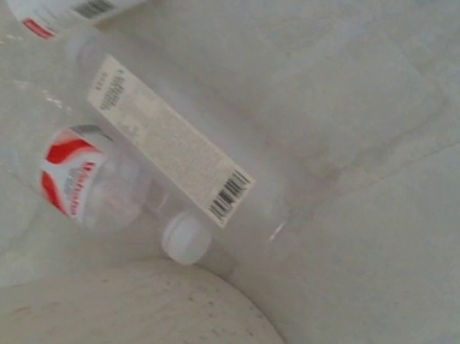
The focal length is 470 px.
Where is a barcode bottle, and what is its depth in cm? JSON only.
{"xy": [253, 196], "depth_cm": 24.3}
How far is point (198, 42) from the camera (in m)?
0.315
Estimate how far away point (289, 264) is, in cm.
29.7
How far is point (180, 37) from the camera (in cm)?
32.3
